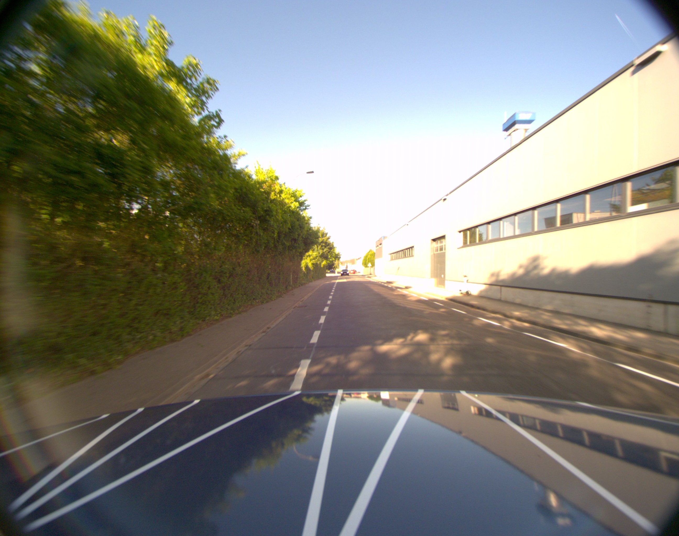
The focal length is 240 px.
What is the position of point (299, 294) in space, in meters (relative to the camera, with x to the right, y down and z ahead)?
(-2.77, 1.54, 15.78)

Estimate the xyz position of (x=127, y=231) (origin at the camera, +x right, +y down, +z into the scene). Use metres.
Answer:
(-3.56, -0.65, 3.98)

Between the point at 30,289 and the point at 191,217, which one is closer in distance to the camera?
the point at 30,289

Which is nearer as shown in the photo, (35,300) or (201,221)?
(35,300)

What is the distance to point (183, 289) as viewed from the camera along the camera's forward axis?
5.68 metres

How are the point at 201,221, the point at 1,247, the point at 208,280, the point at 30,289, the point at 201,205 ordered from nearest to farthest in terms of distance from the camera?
the point at 1,247 → the point at 30,289 → the point at 201,205 → the point at 201,221 → the point at 208,280

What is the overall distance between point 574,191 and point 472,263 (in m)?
6.75

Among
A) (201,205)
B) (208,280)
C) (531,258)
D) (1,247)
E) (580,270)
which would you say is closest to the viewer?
(1,247)

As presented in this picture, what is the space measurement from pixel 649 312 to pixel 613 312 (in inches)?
31.3

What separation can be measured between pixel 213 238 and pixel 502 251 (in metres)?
12.6

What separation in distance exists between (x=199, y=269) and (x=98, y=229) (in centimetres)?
258

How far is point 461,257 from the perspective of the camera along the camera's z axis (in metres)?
16.0

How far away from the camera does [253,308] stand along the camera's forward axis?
9.75 meters

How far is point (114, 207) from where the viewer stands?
11.1 ft

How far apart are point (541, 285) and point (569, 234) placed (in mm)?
2203

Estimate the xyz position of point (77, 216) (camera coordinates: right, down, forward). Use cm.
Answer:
(-358, -74, 324)

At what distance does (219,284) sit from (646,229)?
11.7 meters

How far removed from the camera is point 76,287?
10.9 ft

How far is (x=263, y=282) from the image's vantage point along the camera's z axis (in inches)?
455

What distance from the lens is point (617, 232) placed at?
6897mm

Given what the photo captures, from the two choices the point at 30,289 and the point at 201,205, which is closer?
the point at 30,289

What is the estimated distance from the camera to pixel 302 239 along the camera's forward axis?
14155mm

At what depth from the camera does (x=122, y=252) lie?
162 inches
